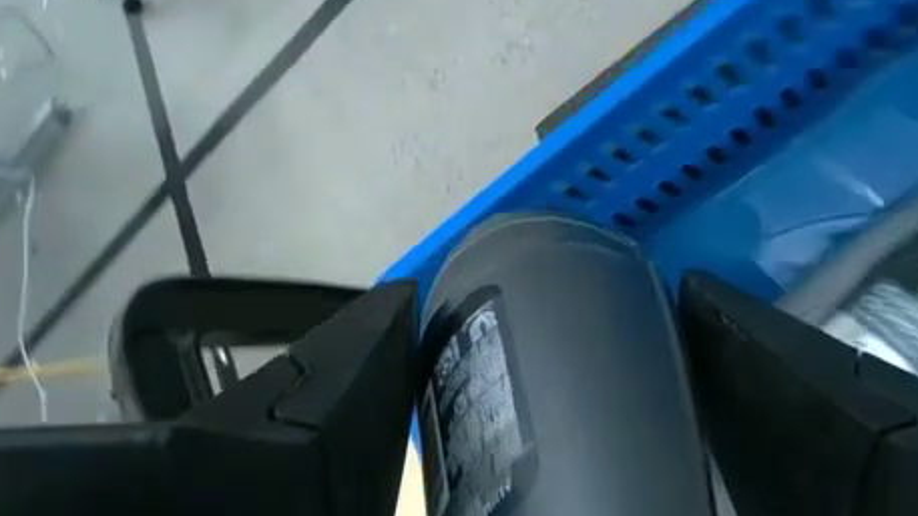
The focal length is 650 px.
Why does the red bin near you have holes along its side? The bin with holes is blue, not red.
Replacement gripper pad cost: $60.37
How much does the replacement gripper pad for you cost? $60.37
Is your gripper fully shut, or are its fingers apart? Your gripper is partly open, with its fingers apart on either side of a dark grey object.
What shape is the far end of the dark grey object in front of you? Its far end is rounded, like a smooth arch.
Which way, and how far, should the hand shift sideways to be centered on the spot near (543, 354) in meters? Number only. Use signs: + is right. -0.003
